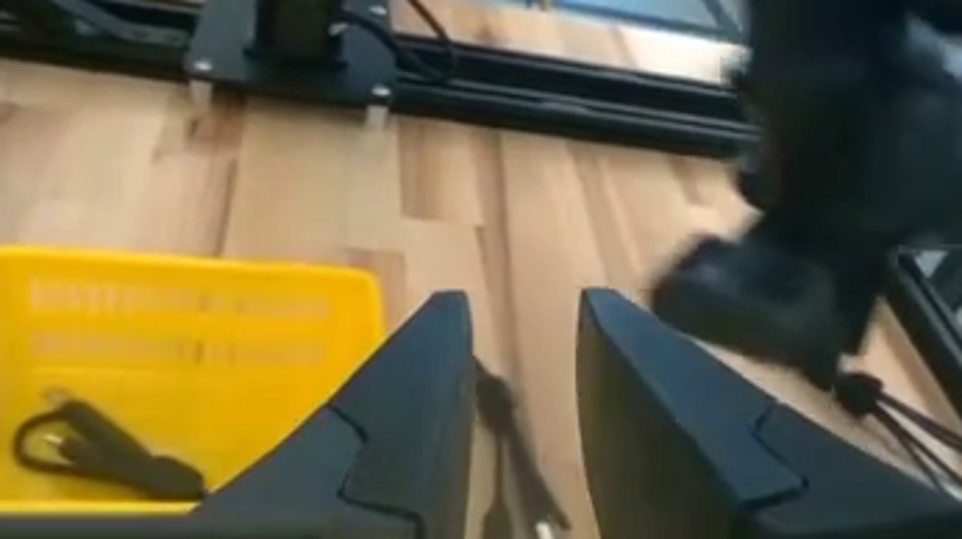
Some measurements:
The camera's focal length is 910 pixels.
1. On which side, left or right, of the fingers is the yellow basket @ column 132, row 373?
left
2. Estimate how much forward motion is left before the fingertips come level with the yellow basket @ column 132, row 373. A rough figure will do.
9 in
